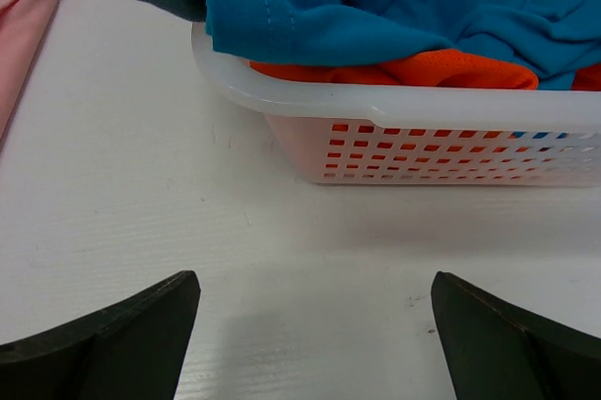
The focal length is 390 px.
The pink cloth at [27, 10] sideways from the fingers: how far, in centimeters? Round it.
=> About 21 centimeters left, I think.
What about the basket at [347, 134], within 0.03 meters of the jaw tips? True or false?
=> False
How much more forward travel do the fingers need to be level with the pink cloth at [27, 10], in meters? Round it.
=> 0.22 meters ahead.
